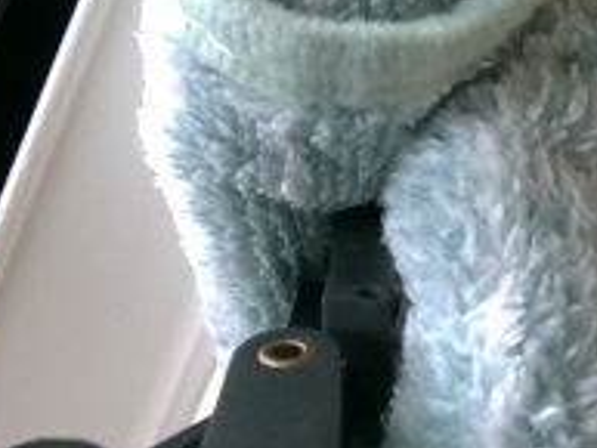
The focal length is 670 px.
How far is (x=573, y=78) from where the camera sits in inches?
2.76

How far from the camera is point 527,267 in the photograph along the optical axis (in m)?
0.065

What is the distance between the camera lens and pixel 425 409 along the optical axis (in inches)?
2.63

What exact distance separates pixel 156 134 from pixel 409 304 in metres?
0.035

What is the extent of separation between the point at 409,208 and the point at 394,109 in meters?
0.011

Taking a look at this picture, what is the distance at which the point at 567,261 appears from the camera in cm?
6.4

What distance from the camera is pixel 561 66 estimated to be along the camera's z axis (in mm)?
71

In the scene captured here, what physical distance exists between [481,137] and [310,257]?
0.030 m

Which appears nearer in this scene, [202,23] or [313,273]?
[202,23]

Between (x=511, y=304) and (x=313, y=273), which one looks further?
(x=313, y=273)

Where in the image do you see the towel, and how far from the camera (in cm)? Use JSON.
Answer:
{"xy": [502, 66], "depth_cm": 7.2}

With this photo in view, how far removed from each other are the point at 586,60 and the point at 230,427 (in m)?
0.054

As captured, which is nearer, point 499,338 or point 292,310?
point 499,338

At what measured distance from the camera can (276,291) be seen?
91mm

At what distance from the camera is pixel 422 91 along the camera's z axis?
71 mm

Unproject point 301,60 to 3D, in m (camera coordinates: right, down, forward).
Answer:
(0.001, -0.017, 0.070)

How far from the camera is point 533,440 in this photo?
0.060 metres

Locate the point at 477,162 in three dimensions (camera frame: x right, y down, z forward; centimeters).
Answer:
(1.9, -0.7, 7.0)
